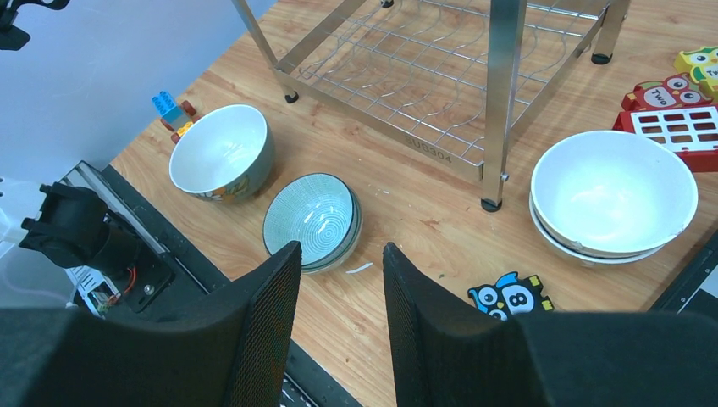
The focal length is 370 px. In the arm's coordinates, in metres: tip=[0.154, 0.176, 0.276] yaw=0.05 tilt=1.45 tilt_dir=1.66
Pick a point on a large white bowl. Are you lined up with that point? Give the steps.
Large white bowl: at (614, 188)
Spot straight below the gripper: (427, 359)
Gap right in the picture ~ 0.195 m
Gap up in the picture ~ 0.130 m
Picture right, in the arm's axes = (cos(yaw), sin(yaw)) = (cos(0.05), sin(0.05)) = (0.999, 0.050)
Picture up, in the arm's axes = (-sin(yaw), cos(yaw)) = (-0.050, 0.999)
Move = gap right * picture right + gap up * picture up = 0.195 * (0.999, 0.050) + 0.130 * (-0.050, 0.999) = (0.188, 0.140) m
Target = tip + move = (0.154, 0.176) + (0.188, 0.140) = (0.342, 0.316) m
Distance to move = sqrt(0.188**2 + 0.140**2) = 0.234 m
Lined up (within 0.02 m)? 0.234 >= 0.02, so no
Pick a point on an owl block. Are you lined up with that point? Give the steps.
Owl block: at (507, 298)
Spot straight below the gripper: (427, 359)
Gap right in the picture ~ 0.084 m
Gap up in the picture ~ 0.048 m
Picture right, in the arm's axes = (cos(yaw), sin(yaw)) = (cos(0.05), sin(0.05)) = (0.999, 0.050)
Picture up, in the arm's axes = (-sin(yaw), cos(yaw)) = (-0.050, 0.999)
Move = gap right * picture right + gap up * picture up = 0.084 * (0.999, 0.050) + 0.048 * (-0.050, 0.999) = (0.082, 0.052) m
Target = tip + move = (0.154, 0.176) + (0.082, 0.052) = (0.236, 0.228) m
Distance to move = sqrt(0.082**2 + 0.052**2) = 0.097 m
Lined up (within 0.02 m)? 0.097 >= 0.02, so no
